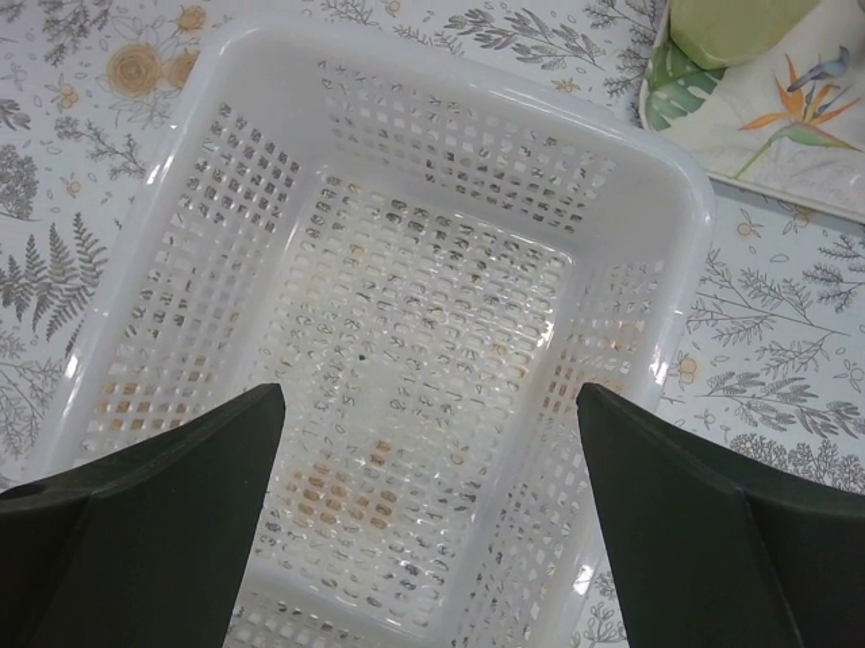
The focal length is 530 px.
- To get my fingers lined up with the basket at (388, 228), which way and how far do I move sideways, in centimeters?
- left 2.9 cm
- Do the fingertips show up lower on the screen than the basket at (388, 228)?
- yes
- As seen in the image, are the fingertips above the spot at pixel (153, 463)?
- yes
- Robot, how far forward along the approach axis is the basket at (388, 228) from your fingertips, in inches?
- 7.9 in
